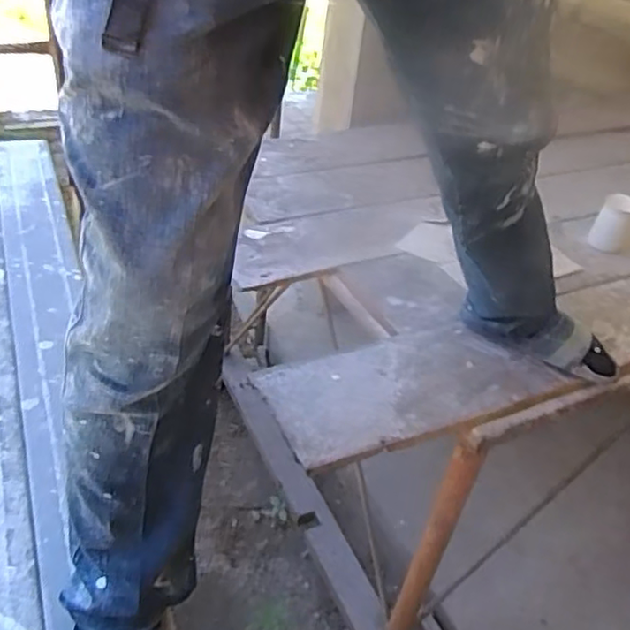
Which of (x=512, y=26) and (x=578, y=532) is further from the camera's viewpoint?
(x=578, y=532)

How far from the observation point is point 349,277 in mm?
1200

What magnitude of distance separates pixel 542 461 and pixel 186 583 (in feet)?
3.008

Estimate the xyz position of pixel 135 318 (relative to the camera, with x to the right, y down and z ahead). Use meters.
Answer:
(-0.131, 0.002, 0.451)

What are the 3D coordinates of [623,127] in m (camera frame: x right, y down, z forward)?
(1.030, -0.630, 2.128)

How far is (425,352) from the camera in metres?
1.064

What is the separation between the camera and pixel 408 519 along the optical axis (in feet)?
5.514

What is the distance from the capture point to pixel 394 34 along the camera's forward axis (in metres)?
0.569

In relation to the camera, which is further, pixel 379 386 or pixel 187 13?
pixel 379 386

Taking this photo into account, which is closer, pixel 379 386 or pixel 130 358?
pixel 130 358

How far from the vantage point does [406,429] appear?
0.923m

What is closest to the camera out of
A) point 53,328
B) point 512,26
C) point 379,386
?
point 512,26

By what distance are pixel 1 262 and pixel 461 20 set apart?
1.048m

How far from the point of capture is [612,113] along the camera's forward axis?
2.186 meters

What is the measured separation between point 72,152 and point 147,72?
0.090 meters

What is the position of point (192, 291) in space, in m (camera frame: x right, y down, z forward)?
(-0.091, -0.018, 0.456)

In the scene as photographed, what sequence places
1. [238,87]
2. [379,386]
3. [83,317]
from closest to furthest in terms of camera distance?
[238,87] → [83,317] → [379,386]

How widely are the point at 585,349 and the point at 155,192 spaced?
84.3cm

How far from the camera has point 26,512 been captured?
2.809 ft

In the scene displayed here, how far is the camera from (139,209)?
426 millimetres

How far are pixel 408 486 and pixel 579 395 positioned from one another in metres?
0.773

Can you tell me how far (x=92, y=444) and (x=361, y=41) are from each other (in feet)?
4.853

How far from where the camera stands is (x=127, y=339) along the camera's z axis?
1.517 ft
